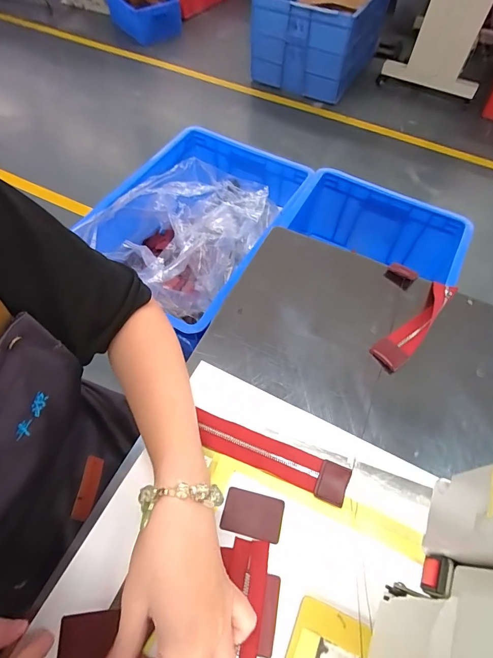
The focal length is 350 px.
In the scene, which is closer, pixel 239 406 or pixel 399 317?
pixel 239 406

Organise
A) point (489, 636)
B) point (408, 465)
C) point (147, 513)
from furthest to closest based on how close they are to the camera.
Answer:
point (408, 465)
point (147, 513)
point (489, 636)

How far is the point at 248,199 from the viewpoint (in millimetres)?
818

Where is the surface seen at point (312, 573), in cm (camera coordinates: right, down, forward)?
(5.5, 20.1, 29.2)

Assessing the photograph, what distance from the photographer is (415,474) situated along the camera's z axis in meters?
0.332

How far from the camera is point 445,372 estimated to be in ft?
1.295

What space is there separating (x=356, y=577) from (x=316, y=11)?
2.562 metres

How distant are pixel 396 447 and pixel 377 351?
0.105 meters

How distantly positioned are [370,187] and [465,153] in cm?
172.0

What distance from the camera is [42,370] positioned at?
0.905ft

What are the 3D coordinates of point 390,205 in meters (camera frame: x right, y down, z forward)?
(0.342, -0.292, 0.841)

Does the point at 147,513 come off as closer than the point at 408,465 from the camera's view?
Yes

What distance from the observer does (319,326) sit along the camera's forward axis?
0.415 metres

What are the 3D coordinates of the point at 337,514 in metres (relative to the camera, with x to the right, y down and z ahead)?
(0.080, 0.164, 0.313)

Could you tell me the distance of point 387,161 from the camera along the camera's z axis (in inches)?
84.01

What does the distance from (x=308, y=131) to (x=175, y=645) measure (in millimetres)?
2585

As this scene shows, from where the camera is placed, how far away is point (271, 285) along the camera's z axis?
44.4 centimetres

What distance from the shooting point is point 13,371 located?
0.252m

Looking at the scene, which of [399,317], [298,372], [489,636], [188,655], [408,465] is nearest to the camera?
[489,636]

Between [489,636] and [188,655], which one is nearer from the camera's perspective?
[489,636]

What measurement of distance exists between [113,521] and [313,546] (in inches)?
6.95

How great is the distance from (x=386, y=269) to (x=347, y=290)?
68 mm

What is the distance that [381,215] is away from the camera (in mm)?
869
